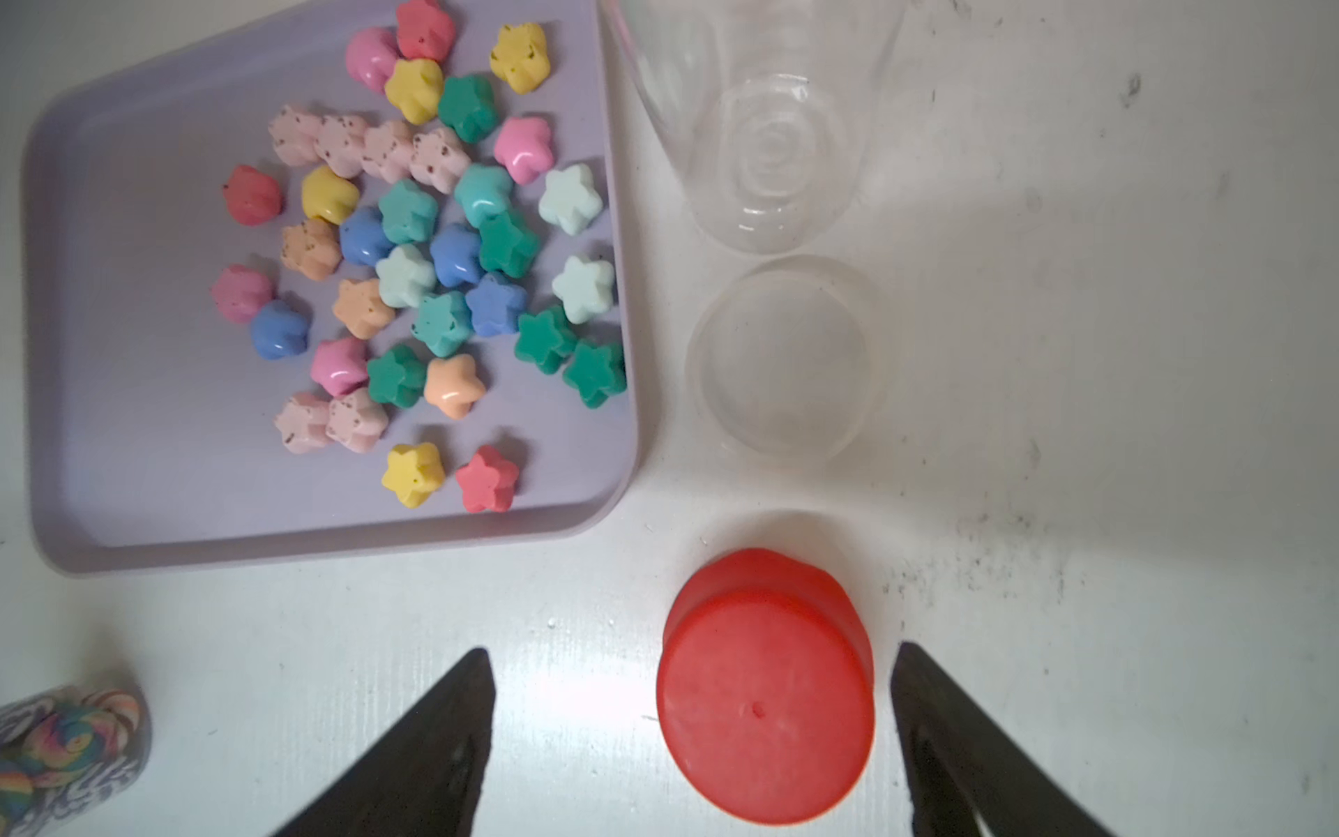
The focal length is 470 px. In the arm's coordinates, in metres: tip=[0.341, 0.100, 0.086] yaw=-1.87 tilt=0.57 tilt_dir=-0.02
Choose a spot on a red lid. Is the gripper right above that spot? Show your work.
Red lid: at (764, 684)
Spot straight below the gripper: (713, 599)
Error right in the picture ≈ 0.016 m
Error up in the picture ≈ -0.023 m
Picture right, in the arm's axes = (cos(yaw), sin(yaw)) = (cos(-1.87), sin(-1.87)) = (-0.295, -0.956)
Picture up, in the arm's axes = (-sin(yaw), cos(yaw)) = (0.956, -0.295)
Move = error right · picture right + error up · picture up = 0.016 · (-0.295, -0.956) + (-0.023) · (0.956, -0.295) = (-0.027, -0.009) m
Target = tip + move = (0.341, 0.100) + (-0.027, -0.009) = (0.314, 0.091) m
Distance to move = √((-0.027)² + (-0.009)²) = 0.028 m
Lined up (within 0.02 m)? 0.028 ≥ 0.02, so no
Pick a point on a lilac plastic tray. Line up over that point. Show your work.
Lilac plastic tray: at (164, 480)
Spot straight below the gripper: (713, 599)
Error right in the picture ≈ -0.259 m
Error up in the picture ≈ 0.029 m
Picture right, in the arm's axes = (cos(yaw), sin(yaw)) = (cos(-1.87), sin(-1.87)) = (-0.295, -0.956)
Picture up, in the arm's axes = (-sin(yaw), cos(yaw)) = (0.956, -0.295)
Move = error right · picture right + error up · picture up = -0.259 · (-0.295, -0.956) + 0.029 · (0.956, -0.295) = (0.104, 0.239) m
Target = tip + move = (0.341, 0.100) + (0.104, 0.239) = (0.445, 0.339) m
Distance to move = √(0.104² + 0.239²) = 0.261 m
Lined up before the move (within 0.02 m)? 0.261 ≥ 0.02, so no
